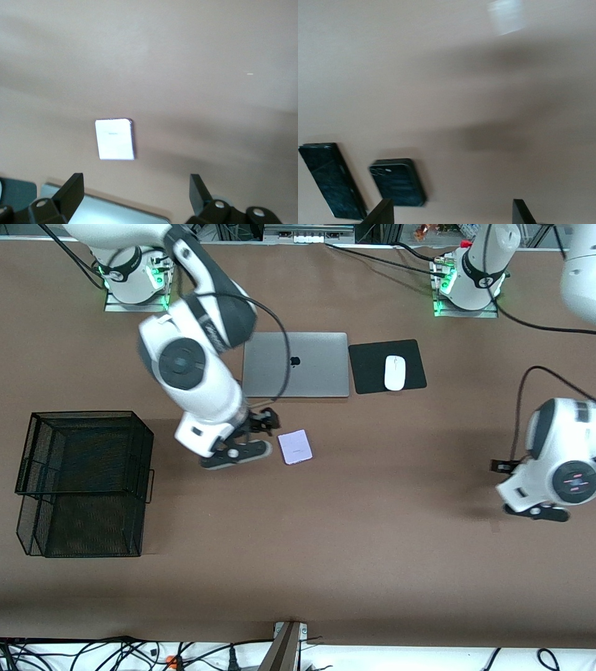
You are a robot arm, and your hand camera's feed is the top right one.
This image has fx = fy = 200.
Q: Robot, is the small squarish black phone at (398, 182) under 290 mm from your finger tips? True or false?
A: true
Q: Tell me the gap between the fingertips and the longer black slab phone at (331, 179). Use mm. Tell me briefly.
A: 283 mm.
